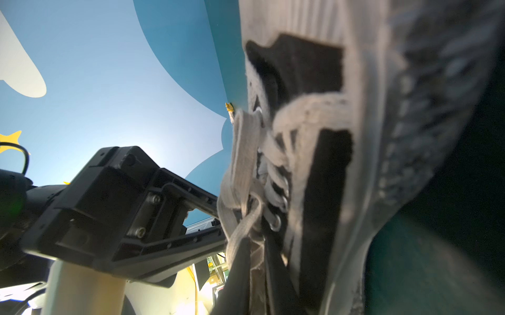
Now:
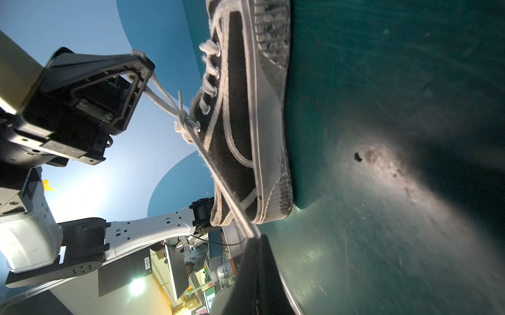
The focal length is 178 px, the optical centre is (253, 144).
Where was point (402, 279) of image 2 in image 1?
out of view
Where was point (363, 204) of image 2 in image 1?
out of view
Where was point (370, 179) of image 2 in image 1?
out of view
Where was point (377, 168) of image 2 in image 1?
out of view
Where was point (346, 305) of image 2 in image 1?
out of view
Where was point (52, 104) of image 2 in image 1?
moved
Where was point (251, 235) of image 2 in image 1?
moved
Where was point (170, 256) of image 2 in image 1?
hidden
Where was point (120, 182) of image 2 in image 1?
hidden
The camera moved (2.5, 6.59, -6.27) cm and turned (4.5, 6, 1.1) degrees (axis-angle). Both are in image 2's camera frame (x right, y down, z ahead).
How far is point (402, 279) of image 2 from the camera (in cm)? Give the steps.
Match in image 1: out of view, so can't triangulate
Depth by eye ≈ 9.1 cm
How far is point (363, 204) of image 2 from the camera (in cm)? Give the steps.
Match in image 1: out of view, so can't triangulate
Depth by eye ≈ 10.1 cm
